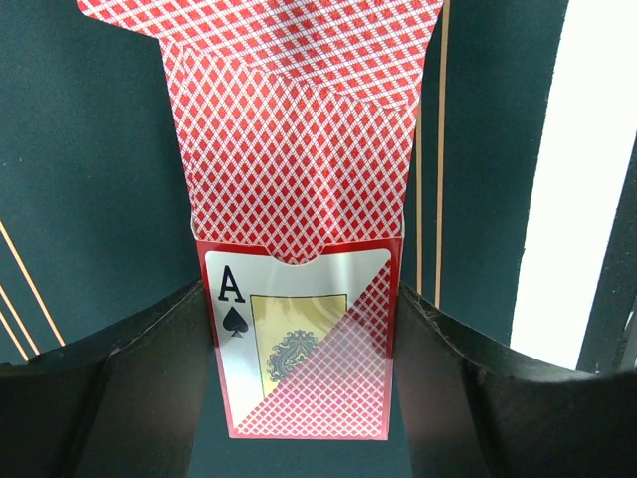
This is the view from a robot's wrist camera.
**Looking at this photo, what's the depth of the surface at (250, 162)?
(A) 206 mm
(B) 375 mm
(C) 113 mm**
(C)

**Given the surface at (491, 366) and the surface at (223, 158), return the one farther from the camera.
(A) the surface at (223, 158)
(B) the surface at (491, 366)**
(A)

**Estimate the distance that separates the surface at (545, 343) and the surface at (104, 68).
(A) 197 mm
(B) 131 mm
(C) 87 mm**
(A)

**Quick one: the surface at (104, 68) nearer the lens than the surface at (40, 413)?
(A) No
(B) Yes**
(A)

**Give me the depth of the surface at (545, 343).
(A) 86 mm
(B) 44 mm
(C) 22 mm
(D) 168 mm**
(D)

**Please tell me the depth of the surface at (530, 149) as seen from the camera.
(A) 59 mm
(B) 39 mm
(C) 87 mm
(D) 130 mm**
(D)

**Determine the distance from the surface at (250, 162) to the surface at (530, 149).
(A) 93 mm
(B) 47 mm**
(A)

